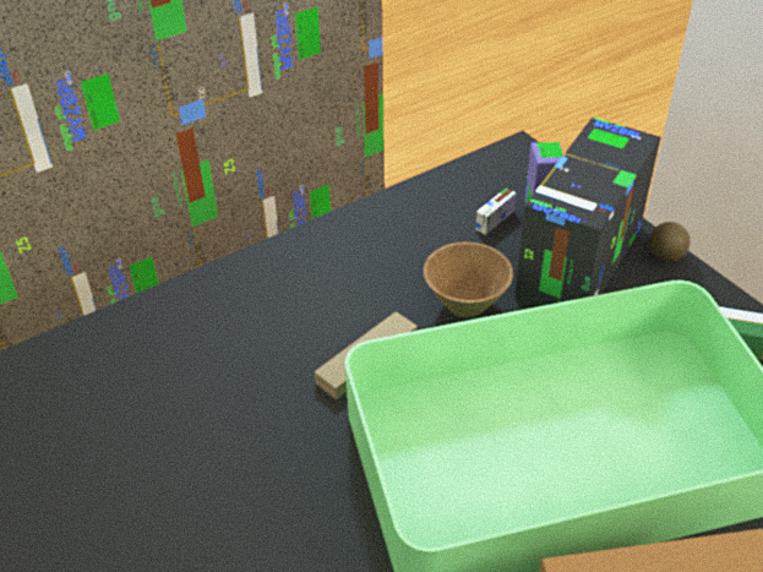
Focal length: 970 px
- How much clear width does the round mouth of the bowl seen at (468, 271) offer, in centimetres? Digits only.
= 7.7
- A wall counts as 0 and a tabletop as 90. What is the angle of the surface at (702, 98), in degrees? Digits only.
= 0
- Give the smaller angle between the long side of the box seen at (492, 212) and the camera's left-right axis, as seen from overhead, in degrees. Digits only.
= 49
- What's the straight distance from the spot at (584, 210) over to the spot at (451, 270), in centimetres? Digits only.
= 14.7
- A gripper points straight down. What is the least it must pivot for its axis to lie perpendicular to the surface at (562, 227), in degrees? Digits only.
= 90
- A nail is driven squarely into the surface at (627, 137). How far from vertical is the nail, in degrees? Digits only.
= 0
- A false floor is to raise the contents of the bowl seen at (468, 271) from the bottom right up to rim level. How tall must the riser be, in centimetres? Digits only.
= 3.9
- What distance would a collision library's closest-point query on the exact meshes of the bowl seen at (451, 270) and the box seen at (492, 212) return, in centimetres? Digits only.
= 6.7
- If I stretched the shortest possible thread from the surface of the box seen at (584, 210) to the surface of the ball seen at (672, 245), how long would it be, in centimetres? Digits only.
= 1.7
